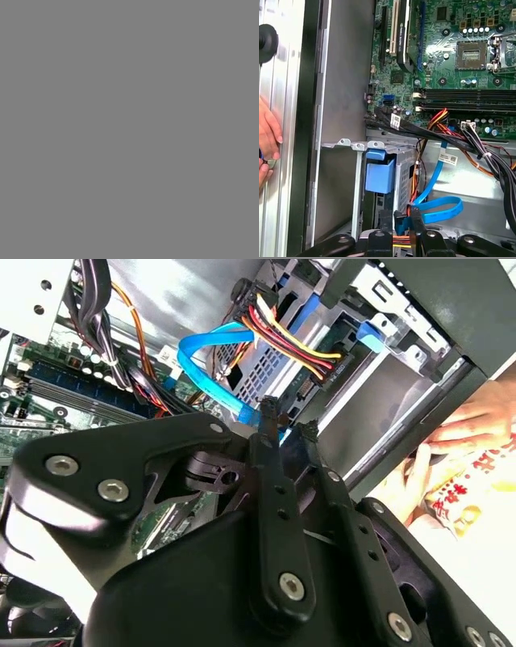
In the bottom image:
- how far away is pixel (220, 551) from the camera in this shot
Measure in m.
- 0.072 m.
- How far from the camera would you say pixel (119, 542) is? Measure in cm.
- 7.0 cm.
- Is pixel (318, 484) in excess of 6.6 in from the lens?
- No.
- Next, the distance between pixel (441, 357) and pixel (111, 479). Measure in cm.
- 19.2 cm.
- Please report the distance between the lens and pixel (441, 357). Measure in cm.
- 18.6 cm.
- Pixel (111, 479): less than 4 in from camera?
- Yes.
